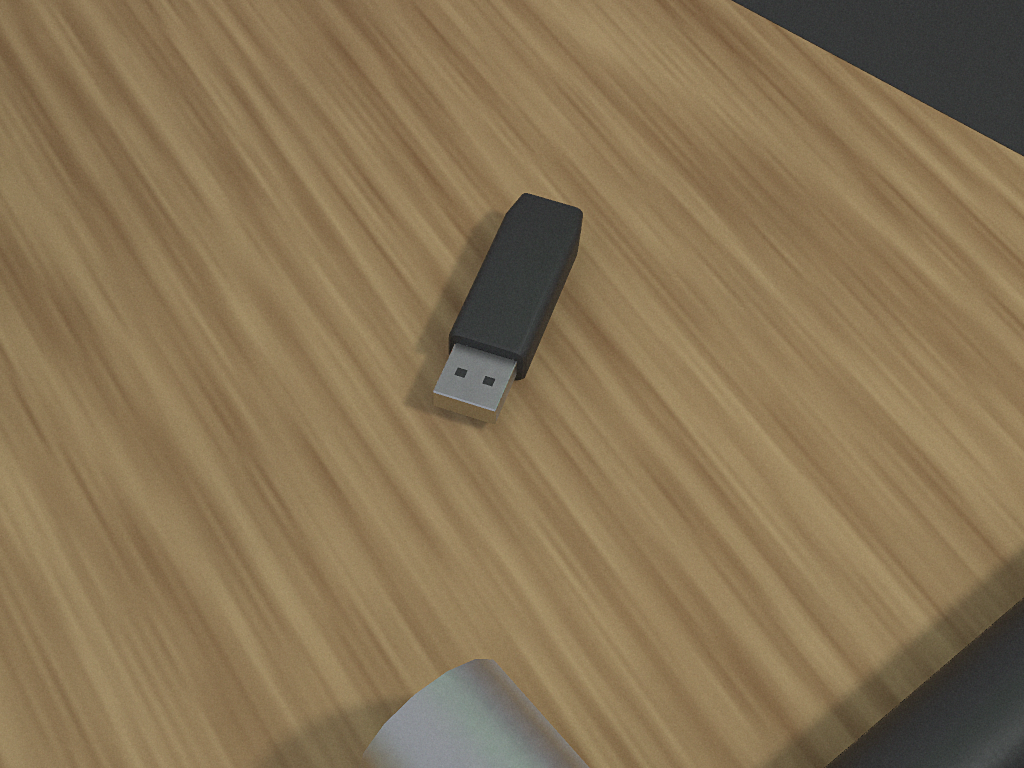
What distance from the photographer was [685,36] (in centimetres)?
35.7

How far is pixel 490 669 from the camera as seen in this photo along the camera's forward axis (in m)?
0.24

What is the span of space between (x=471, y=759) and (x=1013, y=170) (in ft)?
0.60

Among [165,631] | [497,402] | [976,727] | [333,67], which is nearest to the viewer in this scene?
[976,727]

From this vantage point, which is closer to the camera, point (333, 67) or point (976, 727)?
point (976, 727)

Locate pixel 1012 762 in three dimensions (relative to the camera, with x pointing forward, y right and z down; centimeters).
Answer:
(23.5, 7.2, 5.4)

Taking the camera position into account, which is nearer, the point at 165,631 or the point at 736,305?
the point at 165,631

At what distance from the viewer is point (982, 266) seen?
0.32 m

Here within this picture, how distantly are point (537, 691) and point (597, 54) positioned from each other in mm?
151

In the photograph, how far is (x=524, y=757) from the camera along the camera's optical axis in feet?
0.75

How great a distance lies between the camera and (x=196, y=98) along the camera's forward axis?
1.112ft

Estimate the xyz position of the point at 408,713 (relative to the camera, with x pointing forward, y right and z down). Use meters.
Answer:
(0.233, -0.015, 0.047)

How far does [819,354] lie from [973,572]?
0.167 feet

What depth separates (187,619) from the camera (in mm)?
269

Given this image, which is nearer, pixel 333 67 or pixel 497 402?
pixel 497 402

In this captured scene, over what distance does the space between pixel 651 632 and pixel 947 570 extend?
54 millimetres

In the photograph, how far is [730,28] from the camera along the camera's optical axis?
1.180ft

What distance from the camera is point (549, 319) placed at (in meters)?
0.31

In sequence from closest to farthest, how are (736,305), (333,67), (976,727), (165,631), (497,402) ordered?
(976,727) < (165,631) < (497,402) < (736,305) < (333,67)

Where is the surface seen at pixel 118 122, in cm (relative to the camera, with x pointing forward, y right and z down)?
(33.4, -8.1, -5.4)

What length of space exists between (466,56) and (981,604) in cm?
15.8

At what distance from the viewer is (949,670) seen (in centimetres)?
24.7

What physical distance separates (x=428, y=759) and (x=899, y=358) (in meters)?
0.13
